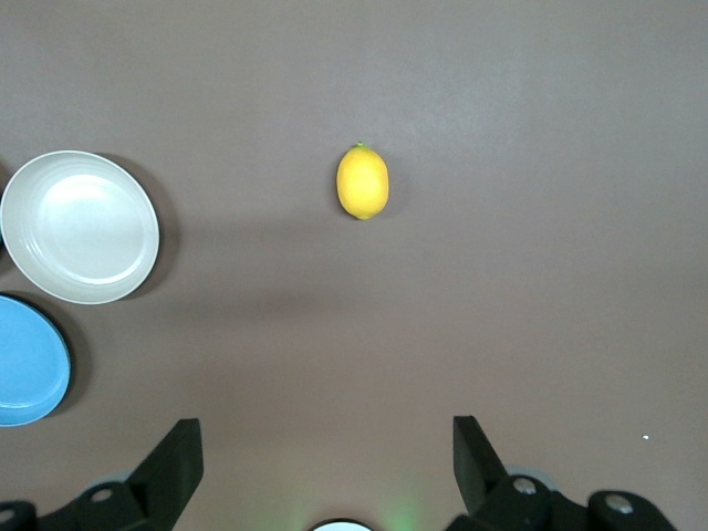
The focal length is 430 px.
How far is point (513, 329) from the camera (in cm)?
60.5
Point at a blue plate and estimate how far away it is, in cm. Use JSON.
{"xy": [35, 367], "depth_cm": 59.9}
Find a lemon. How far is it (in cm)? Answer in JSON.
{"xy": [362, 174], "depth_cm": 49.5}
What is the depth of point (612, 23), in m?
0.51
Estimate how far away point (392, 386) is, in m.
0.62
